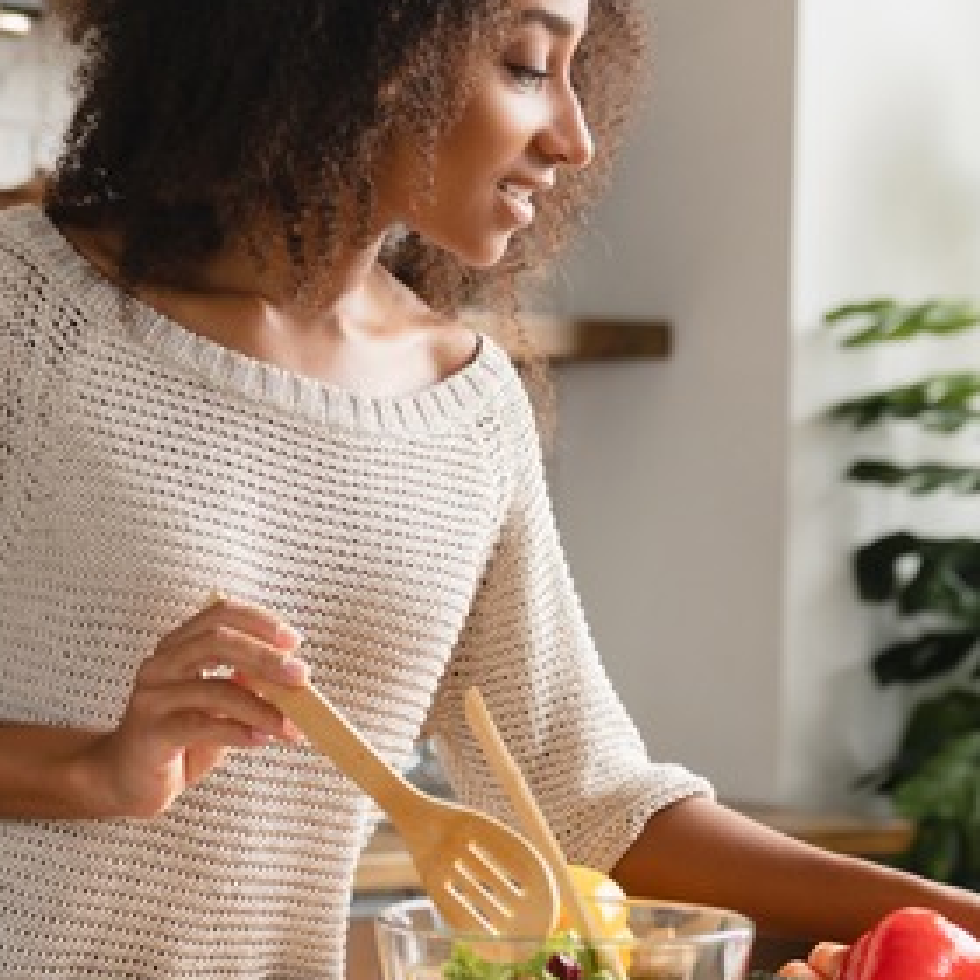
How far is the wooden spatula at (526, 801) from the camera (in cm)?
167.3
